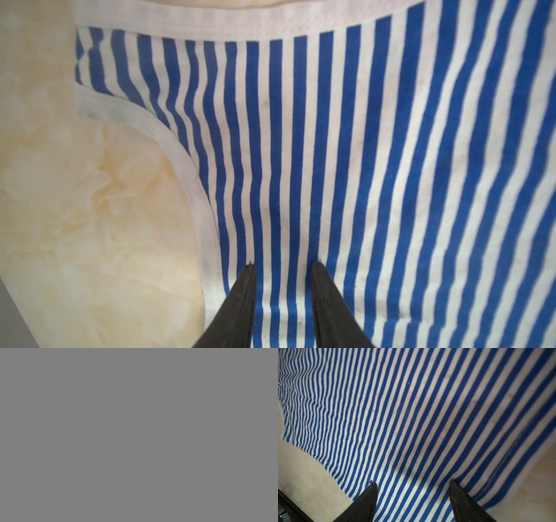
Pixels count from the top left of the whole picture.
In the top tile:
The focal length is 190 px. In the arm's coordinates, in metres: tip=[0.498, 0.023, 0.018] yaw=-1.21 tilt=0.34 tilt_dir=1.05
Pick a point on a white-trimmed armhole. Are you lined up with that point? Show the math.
White-trimmed armhole: pixel (192, 168)
Going straight down, the gripper lands at: (282, 266)
Offset right in the picture ≈ -0.046 m
Offset up in the picture ≈ 0.048 m
Picture right, in the arm's axes = (cos(yaw), sin(yaw)) = (cos(-1.21), sin(-1.21)) = (0.353, -0.936)
Picture up, in the arm's axes = (-sin(yaw), cos(yaw)) = (0.936, 0.353)
Move = offset right × picture right + offset up × picture up = -0.046 × (0.353, -0.936) + 0.048 × (0.936, 0.353) = (0.029, 0.060) m
Goal = tip + move = (0.498, 0.023) + (0.029, 0.060) = (0.527, 0.083) m
Distance to move = √(0.029² + 0.060²) = 0.067 m
Lined up (within 0.02 m)? 0.067 ≥ 0.02, so no
